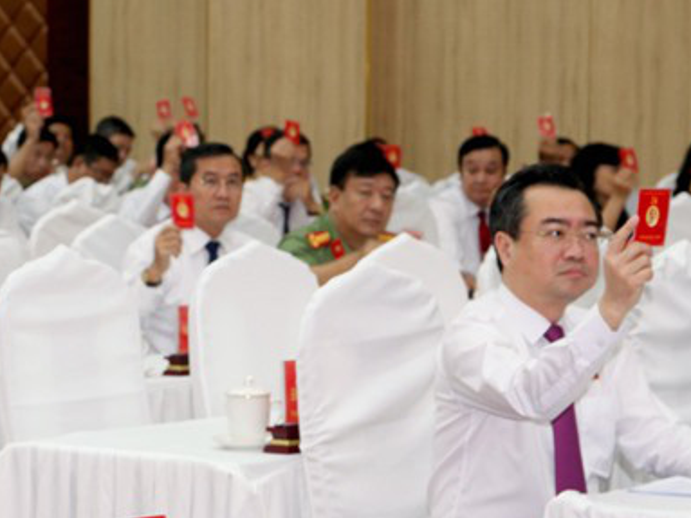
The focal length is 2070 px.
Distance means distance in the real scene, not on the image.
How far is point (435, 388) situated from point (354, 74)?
304 inches

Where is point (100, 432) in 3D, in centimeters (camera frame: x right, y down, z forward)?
(-53, 37, 444)

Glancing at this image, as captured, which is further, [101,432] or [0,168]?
[0,168]

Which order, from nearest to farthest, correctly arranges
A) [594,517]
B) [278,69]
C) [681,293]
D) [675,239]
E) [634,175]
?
[594,517] → [681,293] → [675,239] → [634,175] → [278,69]

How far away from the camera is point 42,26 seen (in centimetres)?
1319

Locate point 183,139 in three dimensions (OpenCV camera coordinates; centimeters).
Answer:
(-74, -54, 938)

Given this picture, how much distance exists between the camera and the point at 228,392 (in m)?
4.24

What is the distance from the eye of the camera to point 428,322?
4241 mm

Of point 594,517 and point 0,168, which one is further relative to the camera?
point 0,168

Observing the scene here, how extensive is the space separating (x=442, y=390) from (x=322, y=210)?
19.3ft

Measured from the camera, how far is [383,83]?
11782 millimetres

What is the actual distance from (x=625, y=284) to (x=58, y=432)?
5.36ft

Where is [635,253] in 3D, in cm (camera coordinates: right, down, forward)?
(47, -1, 344)

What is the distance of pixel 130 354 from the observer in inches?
188

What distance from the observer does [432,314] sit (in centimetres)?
426

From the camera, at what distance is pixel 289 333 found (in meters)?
4.99

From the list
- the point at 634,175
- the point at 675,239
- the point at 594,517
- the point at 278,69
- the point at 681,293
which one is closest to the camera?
the point at 594,517

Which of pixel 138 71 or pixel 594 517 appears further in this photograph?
pixel 138 71

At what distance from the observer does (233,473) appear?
4036 mm

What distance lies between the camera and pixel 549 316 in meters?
3.76

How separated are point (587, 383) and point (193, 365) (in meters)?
1.38

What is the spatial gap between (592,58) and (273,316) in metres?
6.62

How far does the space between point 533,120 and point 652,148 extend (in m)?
0.70
